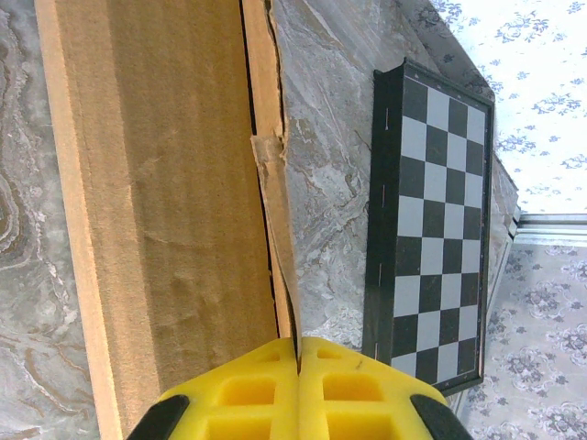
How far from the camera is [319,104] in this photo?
343 mm

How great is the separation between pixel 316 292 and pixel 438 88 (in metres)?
0.256

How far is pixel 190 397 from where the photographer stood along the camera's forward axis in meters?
0.064

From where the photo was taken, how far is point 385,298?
1.165ft

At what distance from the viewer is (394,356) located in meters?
0.349

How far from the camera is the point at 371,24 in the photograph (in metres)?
0.384

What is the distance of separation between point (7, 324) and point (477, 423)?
2.021ft

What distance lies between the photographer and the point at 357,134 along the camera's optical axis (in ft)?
1.221

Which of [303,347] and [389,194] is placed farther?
[389,194]

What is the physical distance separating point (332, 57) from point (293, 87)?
6.2cm

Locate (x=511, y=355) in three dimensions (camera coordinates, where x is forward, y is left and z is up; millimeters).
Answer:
(566, -346, -215)

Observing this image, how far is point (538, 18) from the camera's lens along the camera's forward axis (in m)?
0.358

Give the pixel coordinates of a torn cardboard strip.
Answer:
[275, 211]

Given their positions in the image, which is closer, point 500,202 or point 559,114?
point 559,114

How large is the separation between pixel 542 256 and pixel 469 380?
1.024 ft

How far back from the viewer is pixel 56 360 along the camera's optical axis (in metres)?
0.222

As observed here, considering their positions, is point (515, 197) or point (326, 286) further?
point (515, 197)

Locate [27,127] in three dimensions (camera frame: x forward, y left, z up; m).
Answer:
(0.212, 0.160, 0.055)
